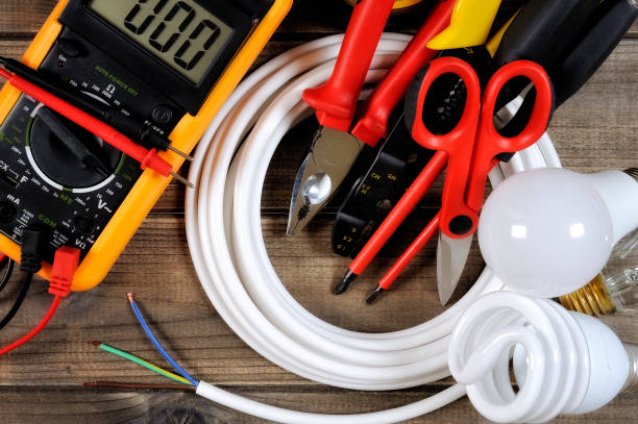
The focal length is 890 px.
1. What is the true length of the multimeter rotary dial, not its size in pixels?
45 millimetres.
2. bigger one? the red scissor handle at [451, 143] vs the blue insulated wire at [160, 346]
The red scissor handle.
3. Let me know the length of the green and yellow wire at [141, 363].
56 millimetres.
4. I need the width of the green and yellow wire at [141, 363].
3 millimetres.
5. Do you know how wide the blue insulated wire at [160, 346] is?
3 millimetres.
6. Tell me the distance from the viewpoint to the green and yellow wire at [141, 363].
449 millimetres.
7. How much is the width of the red scissor handle at [451, 143]?
26 millimetres.
